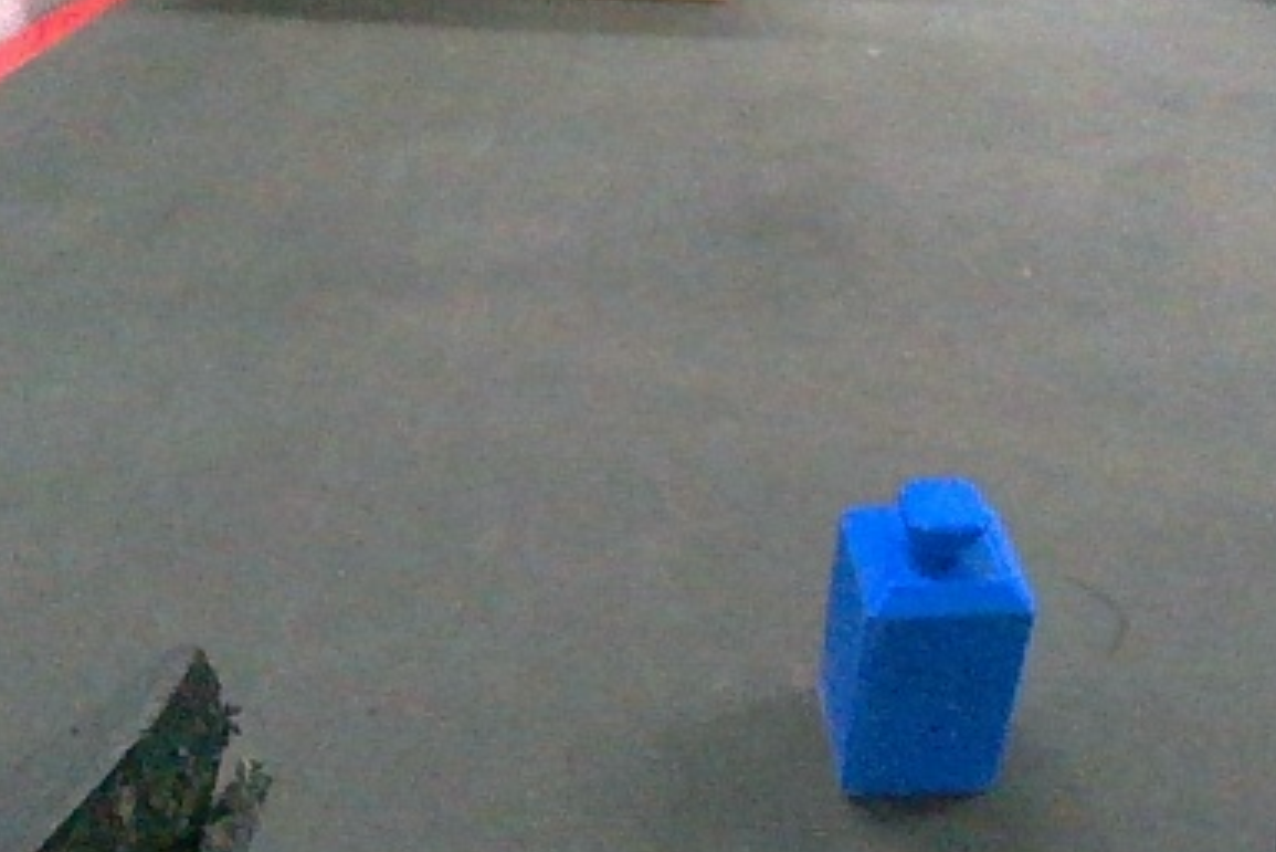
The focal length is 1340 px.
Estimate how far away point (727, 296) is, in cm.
66.1
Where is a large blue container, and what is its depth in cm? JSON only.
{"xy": [932, 608], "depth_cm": 34.7}
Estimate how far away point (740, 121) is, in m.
0.892
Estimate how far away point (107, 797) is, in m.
0.082
